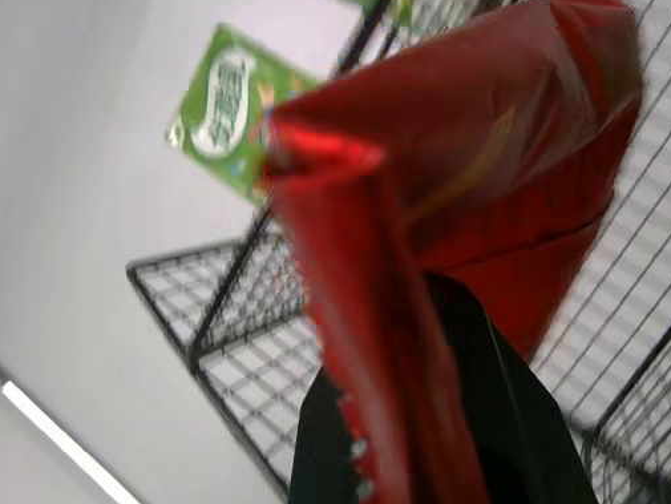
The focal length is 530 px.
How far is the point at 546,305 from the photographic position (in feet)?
0.422

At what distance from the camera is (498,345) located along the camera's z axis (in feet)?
0.233

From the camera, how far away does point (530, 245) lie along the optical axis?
12.1cm

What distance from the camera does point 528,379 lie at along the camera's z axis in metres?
0.071

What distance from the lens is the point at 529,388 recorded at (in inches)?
2.74

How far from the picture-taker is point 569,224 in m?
0.123

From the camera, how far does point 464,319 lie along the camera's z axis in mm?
72

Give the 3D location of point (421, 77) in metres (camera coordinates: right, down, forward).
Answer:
(0.011, -0.022, 0.065)

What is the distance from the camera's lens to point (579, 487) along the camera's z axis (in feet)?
0.209

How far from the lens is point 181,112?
357 millimetres
